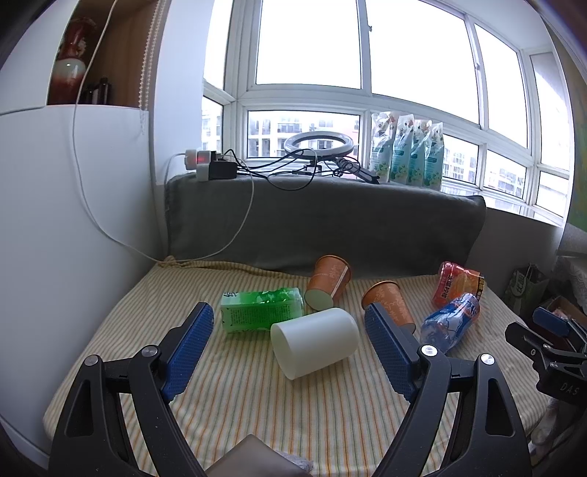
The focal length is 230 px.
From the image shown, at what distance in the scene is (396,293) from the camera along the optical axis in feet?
1.030

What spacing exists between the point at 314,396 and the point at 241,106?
1.280 m

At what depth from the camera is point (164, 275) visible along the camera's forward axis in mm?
443

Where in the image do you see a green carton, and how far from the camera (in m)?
(261, 308), 0.300 m

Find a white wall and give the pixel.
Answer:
(73,238)

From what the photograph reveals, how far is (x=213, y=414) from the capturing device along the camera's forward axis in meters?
0.190

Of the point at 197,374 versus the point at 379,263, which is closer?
the point at 197,374

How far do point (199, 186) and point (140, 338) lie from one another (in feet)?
1.148

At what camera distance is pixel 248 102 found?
1037 millimetres

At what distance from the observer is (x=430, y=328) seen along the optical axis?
0.260 m

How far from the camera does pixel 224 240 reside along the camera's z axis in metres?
0.509

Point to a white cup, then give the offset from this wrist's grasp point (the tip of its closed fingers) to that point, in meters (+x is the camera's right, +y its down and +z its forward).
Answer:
[316,340], offset (0.030, 0.071, 0.103)

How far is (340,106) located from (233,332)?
3.859 ft

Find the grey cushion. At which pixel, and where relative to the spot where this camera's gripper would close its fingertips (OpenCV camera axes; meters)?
[318,223], offset (0.063, -0.080, 0.357)

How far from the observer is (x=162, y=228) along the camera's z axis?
52.9 centimetres

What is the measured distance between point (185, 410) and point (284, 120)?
1284 millimetres

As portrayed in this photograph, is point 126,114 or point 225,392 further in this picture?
point 126,114

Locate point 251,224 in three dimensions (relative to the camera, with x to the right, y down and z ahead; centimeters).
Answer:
(-8.4, -4.5, 49.1)

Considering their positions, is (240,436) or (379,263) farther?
(379,263)

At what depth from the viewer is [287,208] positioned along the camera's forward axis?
0.477 m

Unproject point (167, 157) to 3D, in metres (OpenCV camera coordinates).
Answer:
(-0.336, -0.240, 0.524)
